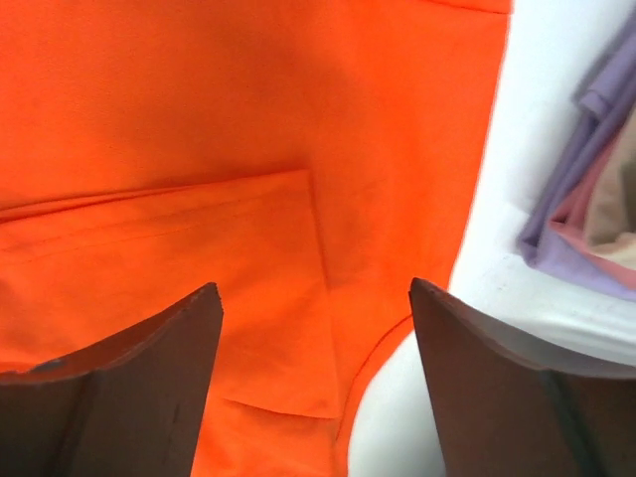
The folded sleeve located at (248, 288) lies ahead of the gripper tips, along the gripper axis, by 3 centimeters.
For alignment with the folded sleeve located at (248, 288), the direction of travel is left.
